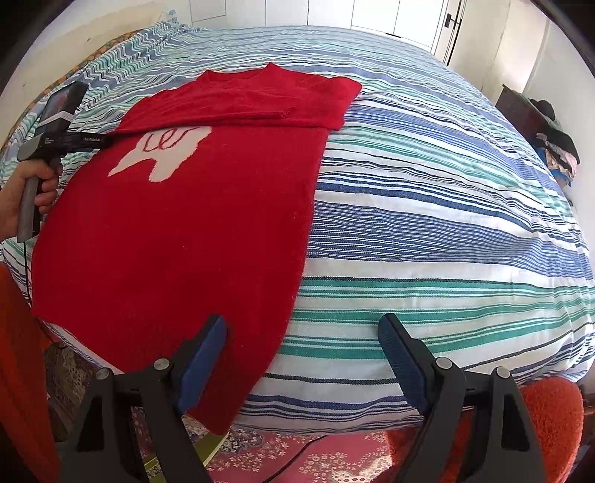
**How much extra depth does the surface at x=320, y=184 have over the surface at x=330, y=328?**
56mm

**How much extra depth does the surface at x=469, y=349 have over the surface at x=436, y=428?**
71mm

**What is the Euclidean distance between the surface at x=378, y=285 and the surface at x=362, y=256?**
23mm

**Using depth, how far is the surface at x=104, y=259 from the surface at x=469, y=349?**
278mm

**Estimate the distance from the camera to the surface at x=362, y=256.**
148mm

